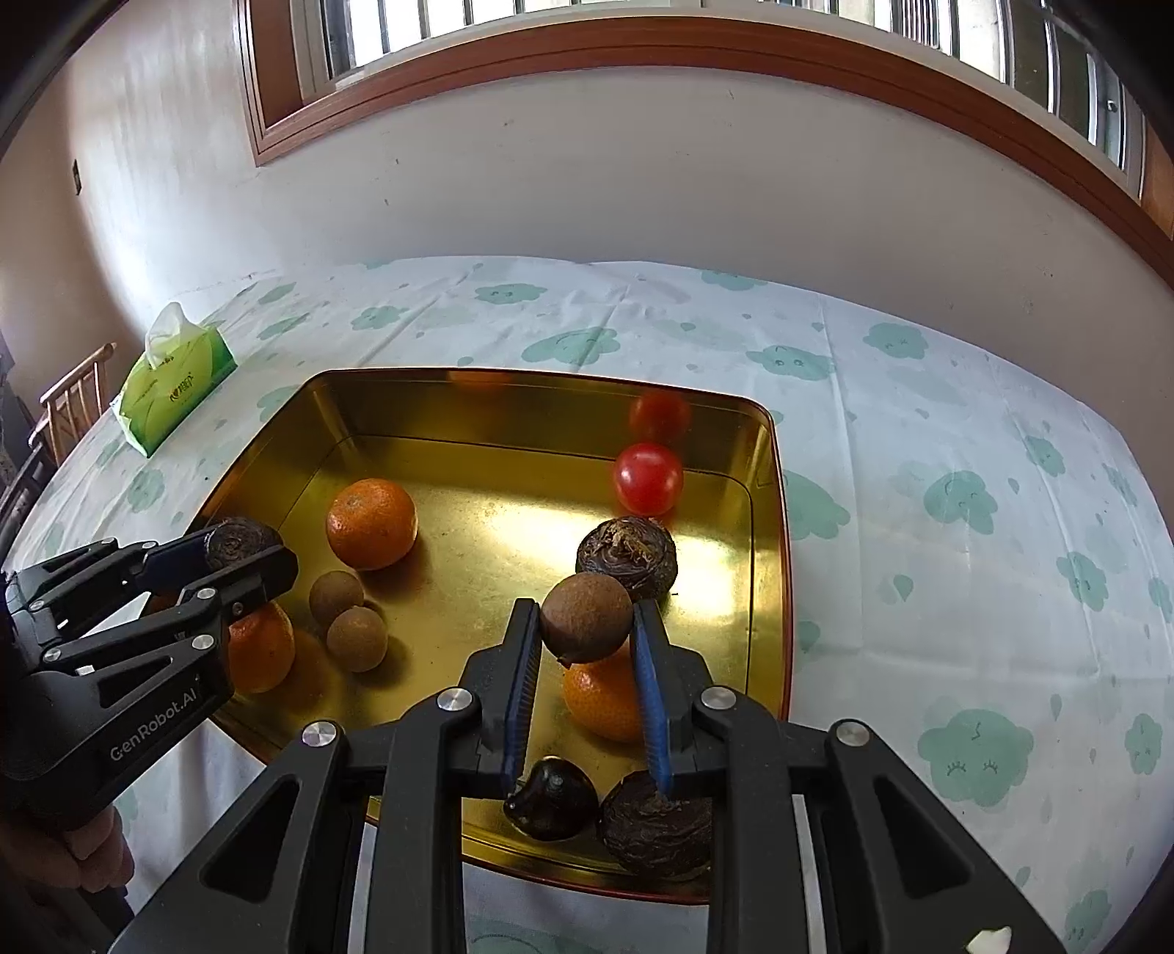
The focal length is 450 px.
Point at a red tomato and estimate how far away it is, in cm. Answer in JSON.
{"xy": [648, 478], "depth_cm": 18.4}
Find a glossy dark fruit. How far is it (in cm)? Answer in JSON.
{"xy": [551, 798], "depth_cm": 10.9}
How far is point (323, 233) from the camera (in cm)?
61.1
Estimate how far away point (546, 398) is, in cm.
20.1
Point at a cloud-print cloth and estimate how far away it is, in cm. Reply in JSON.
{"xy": [954, 456], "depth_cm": 21.6}
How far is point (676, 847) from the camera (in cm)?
9.0
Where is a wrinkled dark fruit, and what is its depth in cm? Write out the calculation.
Location: (626, 555)
Edge pixels: (589, 533), (677, 577)
Apparent span = sqrt((677 - 589)^2 + (577 - 533)^2) = 98 px
Actual span: about 3.7 cm
Distance from the camera = focal length * actual span / apparent span = 450 * 3.7 / 98 = 17.0 cm
